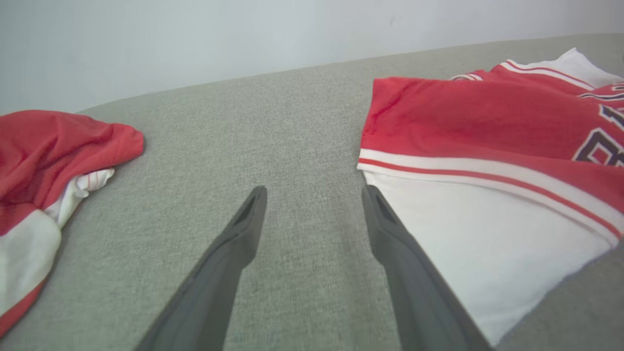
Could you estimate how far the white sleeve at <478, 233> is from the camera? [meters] ~0.130 meters
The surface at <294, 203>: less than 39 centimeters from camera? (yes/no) Yes
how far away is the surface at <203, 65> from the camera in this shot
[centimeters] ~44.9 centimeters
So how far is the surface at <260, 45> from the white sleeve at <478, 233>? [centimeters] ~46.9 centimeters
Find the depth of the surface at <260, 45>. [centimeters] ~44.2 centimeters
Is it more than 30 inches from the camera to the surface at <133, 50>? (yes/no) No
